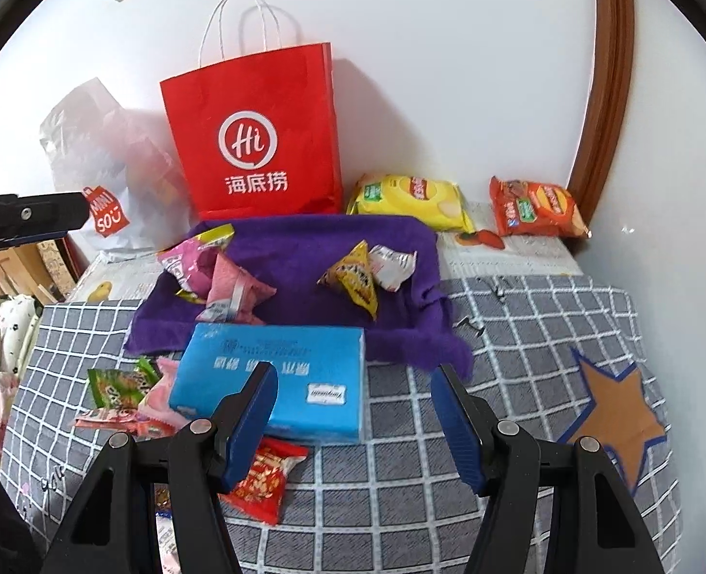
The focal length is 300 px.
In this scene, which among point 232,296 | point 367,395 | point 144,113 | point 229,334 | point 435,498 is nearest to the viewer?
point 435,498

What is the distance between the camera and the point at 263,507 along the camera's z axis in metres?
0.17

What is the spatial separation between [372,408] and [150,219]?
16.50 inches

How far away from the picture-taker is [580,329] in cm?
28.2

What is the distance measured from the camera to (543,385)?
0.789 ft

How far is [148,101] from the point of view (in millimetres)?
351

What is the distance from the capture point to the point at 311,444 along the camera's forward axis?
8.64 inches

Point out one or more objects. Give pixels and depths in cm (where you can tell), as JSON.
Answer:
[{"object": "white plastic bag", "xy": [106, 166]}, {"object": "yellow triangular pack", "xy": [353, 279], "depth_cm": 28.9}, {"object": "red pack", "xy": [264, 477], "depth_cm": 18.1}, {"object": "blue tissue box", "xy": [308, 366], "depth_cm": 21.0}, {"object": "red paper bag", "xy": [257, 141], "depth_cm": 33.8}, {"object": "green pack", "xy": [122, 388], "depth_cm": 20.8}]

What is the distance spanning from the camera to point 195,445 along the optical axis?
0.06 meters

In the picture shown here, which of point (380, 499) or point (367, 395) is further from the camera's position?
point (367, 395)

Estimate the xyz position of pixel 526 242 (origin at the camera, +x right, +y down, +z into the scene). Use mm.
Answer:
(279, -73, 419)

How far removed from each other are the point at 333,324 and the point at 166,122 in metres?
0.45

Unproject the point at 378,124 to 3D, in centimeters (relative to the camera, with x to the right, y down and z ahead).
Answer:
(4.0, -25.7, 42.2)

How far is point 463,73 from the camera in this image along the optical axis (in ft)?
1.15

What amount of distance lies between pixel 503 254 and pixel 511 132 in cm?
22.6

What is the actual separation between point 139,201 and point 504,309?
20.52 inches

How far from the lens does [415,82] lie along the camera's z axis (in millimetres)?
368

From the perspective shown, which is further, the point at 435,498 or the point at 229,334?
the point at 229,334
